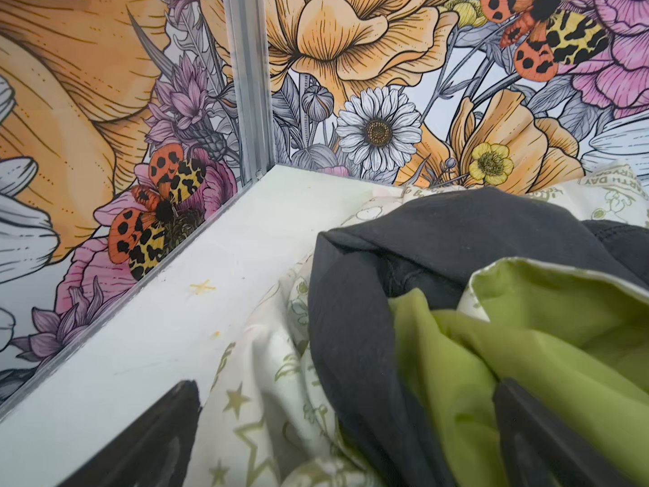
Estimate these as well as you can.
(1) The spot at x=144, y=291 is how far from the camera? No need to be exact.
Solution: 29 cm.
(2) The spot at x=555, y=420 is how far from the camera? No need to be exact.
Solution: 7 cm.
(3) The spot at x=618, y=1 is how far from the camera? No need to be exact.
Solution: 28 cm.
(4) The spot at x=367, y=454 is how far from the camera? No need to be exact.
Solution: 13 cm.
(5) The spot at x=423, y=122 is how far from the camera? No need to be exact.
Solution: 42 cm.
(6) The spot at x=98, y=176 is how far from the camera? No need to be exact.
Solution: 29 cm.
